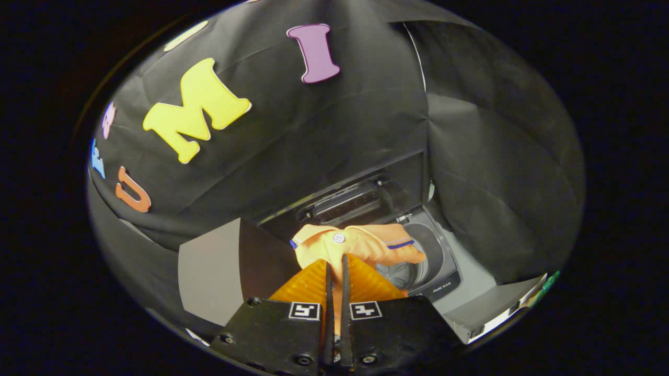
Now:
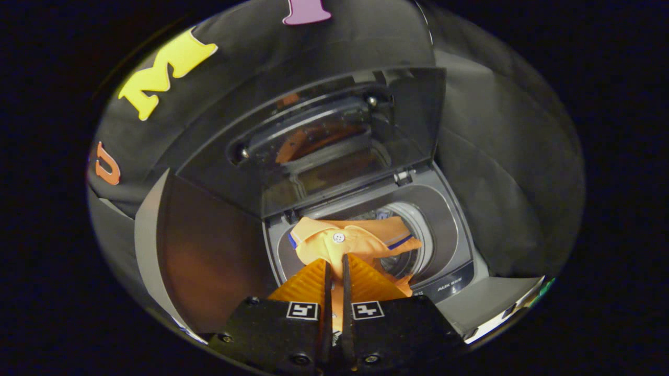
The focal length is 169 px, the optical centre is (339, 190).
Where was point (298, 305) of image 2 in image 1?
on the gripper
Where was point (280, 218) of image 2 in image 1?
hidden
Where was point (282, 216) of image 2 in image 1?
hidden
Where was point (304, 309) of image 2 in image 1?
on the gripper
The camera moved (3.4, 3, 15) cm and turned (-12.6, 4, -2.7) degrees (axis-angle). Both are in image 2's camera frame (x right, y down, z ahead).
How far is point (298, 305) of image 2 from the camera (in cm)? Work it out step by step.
Match in image 1: it moves with the camera, so can't triangulate
Depth ≈ 6.0 cm
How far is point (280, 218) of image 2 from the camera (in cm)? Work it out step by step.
Match in image 1: hidden, so can't triangulate
Depth ≈ 31.5 cm
